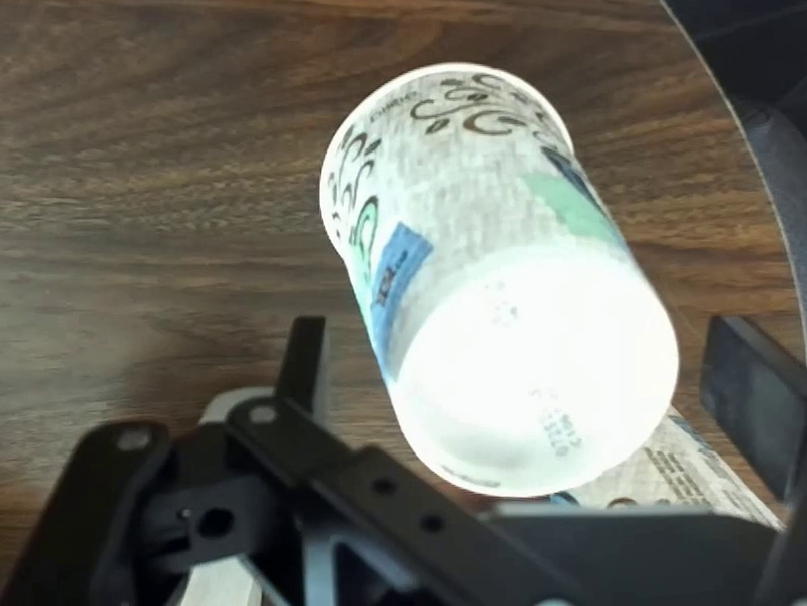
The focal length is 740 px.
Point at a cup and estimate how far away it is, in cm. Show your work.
Pixel: (522, 338)
Endpoints: (372, 344), (608, 216)
Size in the image = sqrt((608 - 372)^2 + (344 - 216)^2) = 268 px
Physical size: about 5.8 cm
Depth = focal length * physical size / size in the image = 740 * 5.8 / 268 = 16.0 cm
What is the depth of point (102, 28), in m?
0.224
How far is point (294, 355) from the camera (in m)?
0.137
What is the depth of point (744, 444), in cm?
14.6
